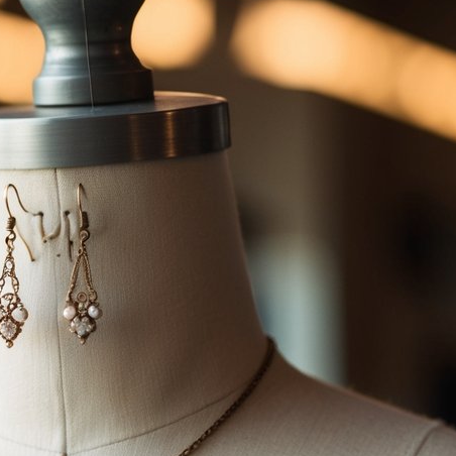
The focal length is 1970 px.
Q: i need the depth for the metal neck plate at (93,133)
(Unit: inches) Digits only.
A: 28.8
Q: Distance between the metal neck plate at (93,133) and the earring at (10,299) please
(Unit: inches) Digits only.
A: 2.9
